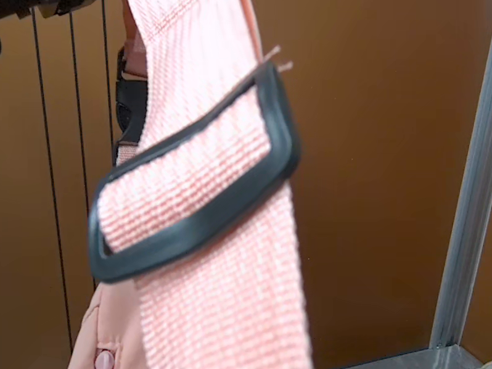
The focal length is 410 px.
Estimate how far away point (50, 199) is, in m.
0.518
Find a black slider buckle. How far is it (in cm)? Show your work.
Position in the image: (201, 233)
Endpoints: (89, 258), (290, 114)
Size in the image = sqrt((290 - 89)^2 + (258 - 114)^2) = 247 px
Real size ≈ 4.5 cm
Depth = focal length * real size / size in the image = 410 * 4.5 / 247 = 7.5 cm
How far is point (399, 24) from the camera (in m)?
0.612
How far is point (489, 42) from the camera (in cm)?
68.2
